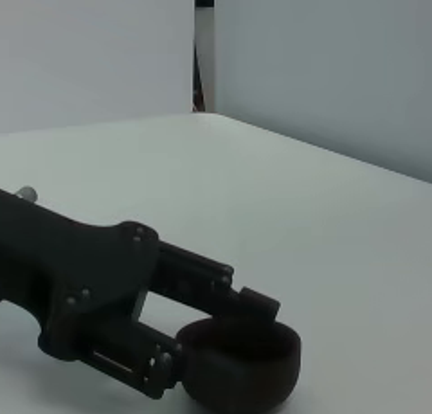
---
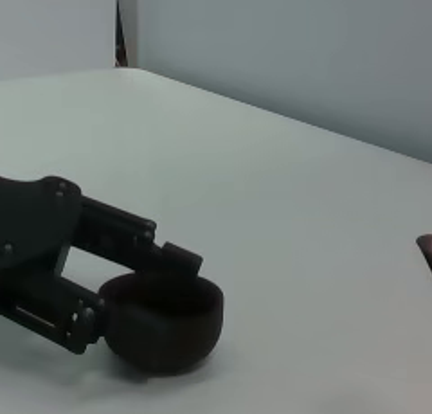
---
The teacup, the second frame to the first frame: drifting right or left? right
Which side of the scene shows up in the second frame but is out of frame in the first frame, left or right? right
